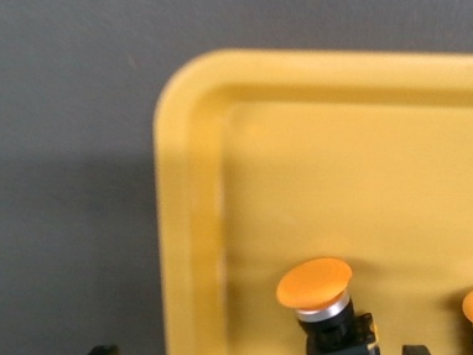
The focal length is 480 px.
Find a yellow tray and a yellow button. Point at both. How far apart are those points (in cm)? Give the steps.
Yellow tray: at (448, 173), depth ≈ 23.9 cm
Yellow button: at (311, 285), depth ≈ 23.6 cm
Difference in the image plane ≈ 8.8 cm
Depth difference = 23.9 − 23.6 = 0.3 cm
Straight-line distance = √(difference in the image plane² + depth difference²) = √(8.8² + 0.3²) = 8.8 cm
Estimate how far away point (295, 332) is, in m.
0.27
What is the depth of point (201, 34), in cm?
23.6
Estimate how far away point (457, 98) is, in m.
0.22
